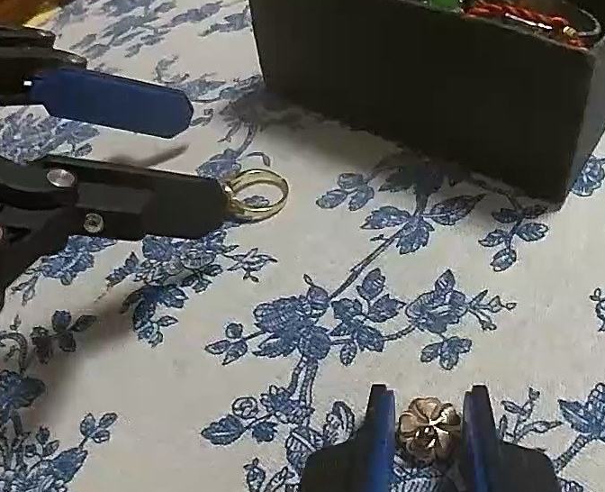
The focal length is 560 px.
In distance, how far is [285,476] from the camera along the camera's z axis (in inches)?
4.85

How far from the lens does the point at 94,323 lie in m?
0.17

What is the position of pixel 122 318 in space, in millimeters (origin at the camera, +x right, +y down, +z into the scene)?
(-56, 21, 164)

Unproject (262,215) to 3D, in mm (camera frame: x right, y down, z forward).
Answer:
(-13, -10, 181)

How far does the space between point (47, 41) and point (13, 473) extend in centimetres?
15.1

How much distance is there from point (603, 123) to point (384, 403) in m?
0.13

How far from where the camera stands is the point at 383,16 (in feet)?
0.52

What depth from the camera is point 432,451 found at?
11.8 centimetres

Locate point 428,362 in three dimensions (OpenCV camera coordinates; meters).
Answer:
(0.031, 0.030, 0.136)

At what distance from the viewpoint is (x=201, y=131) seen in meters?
0.22

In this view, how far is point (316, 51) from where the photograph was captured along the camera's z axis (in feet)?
0.62

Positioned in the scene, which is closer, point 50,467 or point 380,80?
point 50,467

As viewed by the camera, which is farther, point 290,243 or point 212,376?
point 290,243

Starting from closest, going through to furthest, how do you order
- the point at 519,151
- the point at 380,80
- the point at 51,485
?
the point at 51,485
the point at 519,151
the point at 380,80

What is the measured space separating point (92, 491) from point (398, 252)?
110 mm

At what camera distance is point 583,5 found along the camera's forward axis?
21.5 centimetres

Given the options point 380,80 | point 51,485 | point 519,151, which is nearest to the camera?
point 51,485

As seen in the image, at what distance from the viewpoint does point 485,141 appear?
16.4cm

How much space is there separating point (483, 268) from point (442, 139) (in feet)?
0.16

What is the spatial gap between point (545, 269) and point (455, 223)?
32 millimetres

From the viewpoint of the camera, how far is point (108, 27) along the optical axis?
321 mm

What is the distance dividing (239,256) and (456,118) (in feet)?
0.26

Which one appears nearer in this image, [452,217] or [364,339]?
[364,339]
